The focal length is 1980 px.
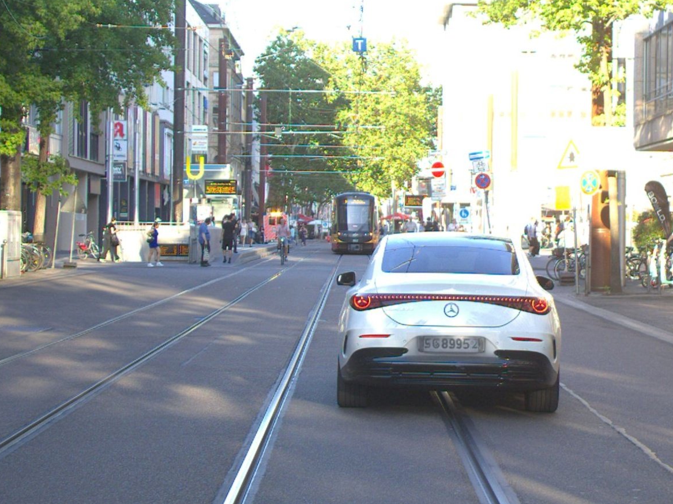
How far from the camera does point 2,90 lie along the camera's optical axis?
46385 mm

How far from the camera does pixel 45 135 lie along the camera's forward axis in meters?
46.4

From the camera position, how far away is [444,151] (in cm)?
7106

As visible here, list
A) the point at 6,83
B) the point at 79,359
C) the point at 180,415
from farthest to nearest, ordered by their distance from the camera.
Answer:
the point at 6,83
the point at 79,359
the point at 180,415

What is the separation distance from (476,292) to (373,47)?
31097mm

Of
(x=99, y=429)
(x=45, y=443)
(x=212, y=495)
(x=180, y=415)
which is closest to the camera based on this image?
(x=212, y=495)

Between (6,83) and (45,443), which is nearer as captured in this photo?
(45,443)

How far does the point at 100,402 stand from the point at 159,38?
38.9m

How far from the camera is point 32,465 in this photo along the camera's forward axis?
12.5 m

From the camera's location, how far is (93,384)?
18542 mm

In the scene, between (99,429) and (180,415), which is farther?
(180,415)

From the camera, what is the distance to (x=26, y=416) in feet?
50.9

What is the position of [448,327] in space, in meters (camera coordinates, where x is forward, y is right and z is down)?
(15.03, 0.85, 0.57)

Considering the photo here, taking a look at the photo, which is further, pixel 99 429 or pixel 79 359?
pixel 79 359

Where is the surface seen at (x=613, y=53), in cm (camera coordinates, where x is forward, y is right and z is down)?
(4537, 639, -454)

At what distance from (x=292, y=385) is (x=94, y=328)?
984 centimetres

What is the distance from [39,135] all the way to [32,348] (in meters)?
23.3

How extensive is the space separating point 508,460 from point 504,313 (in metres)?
2.39

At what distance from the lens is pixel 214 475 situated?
12.0 metres

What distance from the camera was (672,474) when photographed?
12.4 m

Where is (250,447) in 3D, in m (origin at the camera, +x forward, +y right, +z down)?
(13.45, -0.58, 1.32)

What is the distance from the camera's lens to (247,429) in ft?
48.1

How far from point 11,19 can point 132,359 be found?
24.1m
